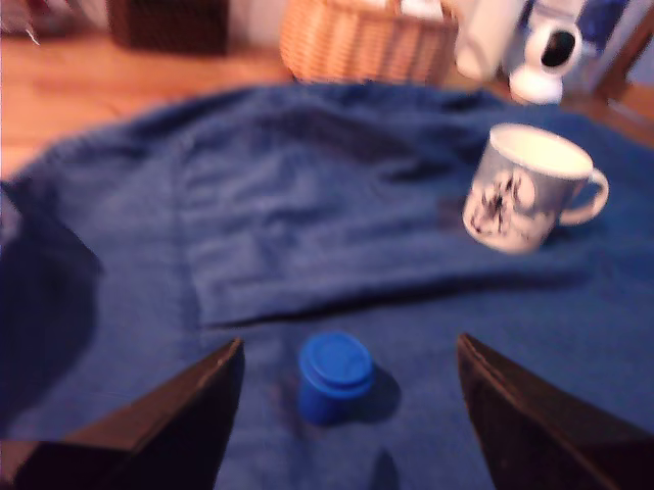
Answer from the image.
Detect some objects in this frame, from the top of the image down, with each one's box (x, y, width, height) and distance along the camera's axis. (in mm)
wicker basket: [280, 0, 179, 85], 536 mm
white cylinder: [456, 0, 71, 81], 749 mm
dark brown box: [107, 0, 122, 54], 583 mm
white security camera: [509, 20, 73, 84], 684 mm
blue cloth: [0, 84, 654, 406], 351 mm
white mug: [463, 124, 146, 129], 350 mm

